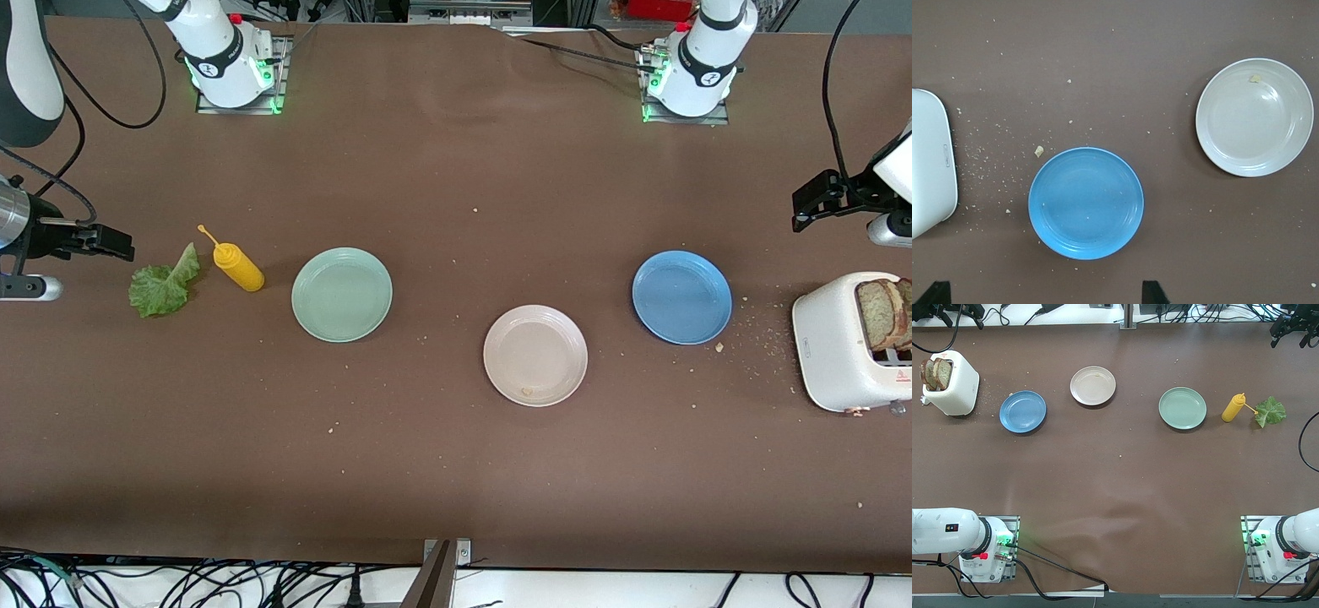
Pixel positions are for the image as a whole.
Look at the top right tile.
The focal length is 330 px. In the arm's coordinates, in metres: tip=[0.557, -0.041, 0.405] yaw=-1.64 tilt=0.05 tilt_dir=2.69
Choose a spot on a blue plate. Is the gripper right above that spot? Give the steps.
Blue plate: at (1086, 201)
Where the gripper would land: (1066, 169)
Gap right in the picture ≈ 0.033 m
Gap up in the picture ≈ -0.059 m
Picture right, in the arm's axes = (cos(yaw), sin(yaw)) = (cos(-1.64), sin(-1.64)) = (-0.069, -0.998)
Picture up, in the arm's axes = (-sin(yaw), cos(yaw)) = (0.998, -0.069)
Move = gap right × picture right + gap up × picture up = 0.033 × (-0.069, -0.998) + (-0.059) × (0.998, -0.069) = (-0.061, -0.029) m
Goal = tip + move = (0.557, -0.041) + (-0.061, -0.029) = (0.496, -0.070) m
Distance to move = √((-0.061)² + (-0.029)²) = 0.068 m
Lined up (within 0.02 m)? 0.068 ≥ 0.02, so no
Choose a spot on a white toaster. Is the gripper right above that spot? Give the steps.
White toaster: at (923, 154)
Where the gripper would land: (1066, 169)
Gap right in the picture ≈ -0.194 m
Gap up in the picture ≈ 0.043 m
Picture right, in the arm's axes = (cos(yaw), sin(yaw)) = (cos(-1.64), sin(-1.64)) = (-0.069, -0.998)
Picture up, in the arm's axes = (-sin(yaw), cos(yaw)) = (0.998, -0.069)
Move = gap right × picture right + gap up × picture up = -0.194 × (-0.069, -0.998) + 0.043 × (0.998, -0.069) = (0.056, 0.191) m
Goal = tip + move = (0.557, -0.041) + (0.056, 0.191) = (0.613, 0.150) m
Distance to move = √(0.056² + 0.191²) = 0.199 m
Lined up (within 0.02 m)? 0.199 ≥ 0.02, so no
